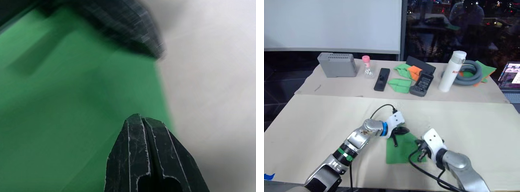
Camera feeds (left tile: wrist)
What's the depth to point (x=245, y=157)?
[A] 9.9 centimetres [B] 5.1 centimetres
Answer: A
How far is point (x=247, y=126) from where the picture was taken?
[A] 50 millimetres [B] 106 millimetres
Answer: B
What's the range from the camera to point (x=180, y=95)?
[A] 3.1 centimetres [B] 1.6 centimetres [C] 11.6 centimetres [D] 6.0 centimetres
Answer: C
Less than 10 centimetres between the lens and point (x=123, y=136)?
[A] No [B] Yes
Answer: B
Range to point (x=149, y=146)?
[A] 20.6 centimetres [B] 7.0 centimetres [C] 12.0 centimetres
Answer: B
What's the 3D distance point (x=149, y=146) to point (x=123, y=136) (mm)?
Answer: 11 millimetres
